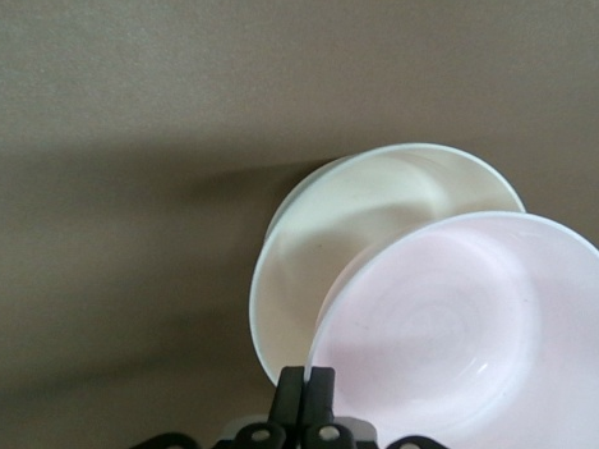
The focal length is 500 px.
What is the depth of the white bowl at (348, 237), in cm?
22.4
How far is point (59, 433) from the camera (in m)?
0.207
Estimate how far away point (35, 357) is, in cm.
19.8
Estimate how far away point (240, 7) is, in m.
0.195
